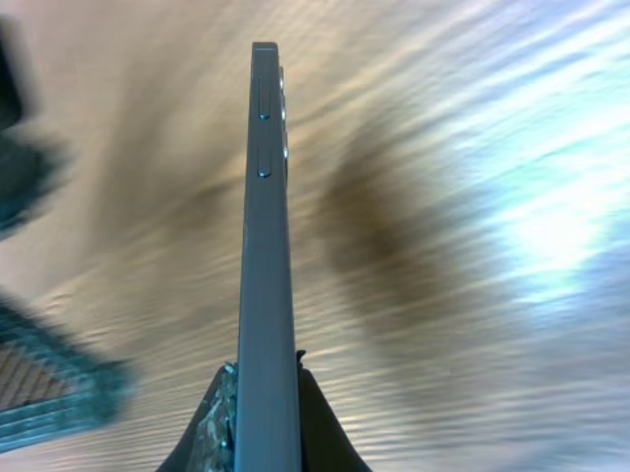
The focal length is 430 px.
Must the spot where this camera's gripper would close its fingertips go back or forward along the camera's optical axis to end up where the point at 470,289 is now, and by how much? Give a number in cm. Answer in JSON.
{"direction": "forward", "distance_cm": 7.1}

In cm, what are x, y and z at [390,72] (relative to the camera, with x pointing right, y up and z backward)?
(3.3, 7.1, -18.9)

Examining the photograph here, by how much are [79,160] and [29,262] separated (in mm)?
121

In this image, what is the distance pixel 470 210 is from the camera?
0.167 m

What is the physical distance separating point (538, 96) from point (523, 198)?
3.7cm

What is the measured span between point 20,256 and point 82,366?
0.328 meters

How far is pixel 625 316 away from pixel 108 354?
0.973 feet

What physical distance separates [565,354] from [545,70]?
0.323 ft

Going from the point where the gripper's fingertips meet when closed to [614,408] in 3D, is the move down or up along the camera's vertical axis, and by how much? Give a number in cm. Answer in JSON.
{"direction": "down", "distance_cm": 1.9}

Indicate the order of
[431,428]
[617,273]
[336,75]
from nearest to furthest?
[617,273] → [431,428] → [336,75]

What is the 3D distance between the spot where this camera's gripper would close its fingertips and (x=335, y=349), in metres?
0.103

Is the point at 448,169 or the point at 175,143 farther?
the point at 175,143

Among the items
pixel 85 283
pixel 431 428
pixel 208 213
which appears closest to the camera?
pixel 431 428

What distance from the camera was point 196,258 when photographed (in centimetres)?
24.9

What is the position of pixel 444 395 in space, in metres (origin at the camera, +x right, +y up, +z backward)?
(0.049, -0.061, -0.168)

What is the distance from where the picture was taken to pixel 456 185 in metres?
0.171

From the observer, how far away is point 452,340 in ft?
0.550

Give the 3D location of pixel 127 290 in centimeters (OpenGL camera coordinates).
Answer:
(-13.0, -3.8, -28.6)

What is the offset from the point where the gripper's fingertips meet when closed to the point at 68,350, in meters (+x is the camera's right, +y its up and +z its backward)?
(-0.077, -0.005, -0.046)

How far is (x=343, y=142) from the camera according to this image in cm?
19.9

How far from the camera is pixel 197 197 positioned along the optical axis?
0.253 meters

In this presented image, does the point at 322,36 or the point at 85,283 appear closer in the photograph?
the point at 322,36

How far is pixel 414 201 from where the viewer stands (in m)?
0.179

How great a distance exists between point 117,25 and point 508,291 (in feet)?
1.085

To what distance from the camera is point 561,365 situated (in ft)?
0.486

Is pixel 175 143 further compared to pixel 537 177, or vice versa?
pixel 175 143

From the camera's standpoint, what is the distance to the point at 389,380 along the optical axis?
18.0 centimetres
